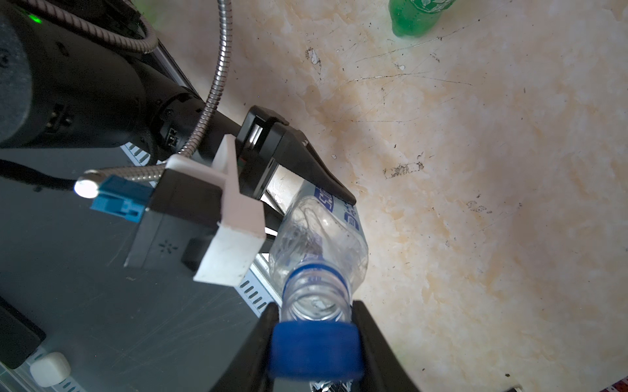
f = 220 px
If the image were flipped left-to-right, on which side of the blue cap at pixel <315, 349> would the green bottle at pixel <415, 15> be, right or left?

left

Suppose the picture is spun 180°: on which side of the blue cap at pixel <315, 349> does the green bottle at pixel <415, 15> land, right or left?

left

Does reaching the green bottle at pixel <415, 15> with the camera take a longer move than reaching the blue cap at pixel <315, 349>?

yes

